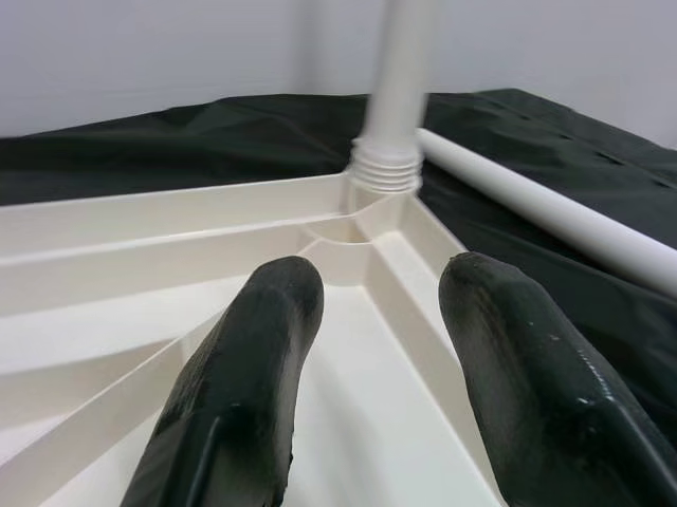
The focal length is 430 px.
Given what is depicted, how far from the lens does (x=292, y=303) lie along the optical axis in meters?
0.08

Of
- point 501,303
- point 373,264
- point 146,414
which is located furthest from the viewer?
point 373,264

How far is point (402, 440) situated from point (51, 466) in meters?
0.14

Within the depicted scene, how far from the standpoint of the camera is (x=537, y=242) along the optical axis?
0.33 m

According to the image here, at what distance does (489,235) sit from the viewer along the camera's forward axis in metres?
0.34

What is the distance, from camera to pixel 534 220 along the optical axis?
34.3cm

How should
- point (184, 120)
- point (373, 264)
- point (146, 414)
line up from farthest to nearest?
1. point (184, 120)
2. point (373, 264)
3. point (146, 414)

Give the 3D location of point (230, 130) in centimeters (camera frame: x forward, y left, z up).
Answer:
(40.7, 10.7, 11.8)

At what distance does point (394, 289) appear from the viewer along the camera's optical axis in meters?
0.26

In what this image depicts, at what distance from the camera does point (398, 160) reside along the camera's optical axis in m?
0.29

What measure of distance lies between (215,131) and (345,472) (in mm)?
326

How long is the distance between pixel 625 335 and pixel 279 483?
10.65 inches

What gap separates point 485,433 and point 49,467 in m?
0.17

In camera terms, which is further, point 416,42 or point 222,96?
point 222,96

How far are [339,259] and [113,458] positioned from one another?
0.533 feet

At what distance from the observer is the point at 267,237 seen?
279mm

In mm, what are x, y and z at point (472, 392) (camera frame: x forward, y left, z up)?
(85, -26, -28)

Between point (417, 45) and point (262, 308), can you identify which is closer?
point (262, 308)

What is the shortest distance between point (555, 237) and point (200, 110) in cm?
34.8

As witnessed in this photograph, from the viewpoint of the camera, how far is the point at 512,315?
0.07 meters

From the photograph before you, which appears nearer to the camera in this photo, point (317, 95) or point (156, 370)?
point (156, 370)

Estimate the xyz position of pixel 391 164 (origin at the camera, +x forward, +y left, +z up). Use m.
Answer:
(0.290, -0.034, 0.061)

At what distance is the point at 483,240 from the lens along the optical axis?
1.096 ft
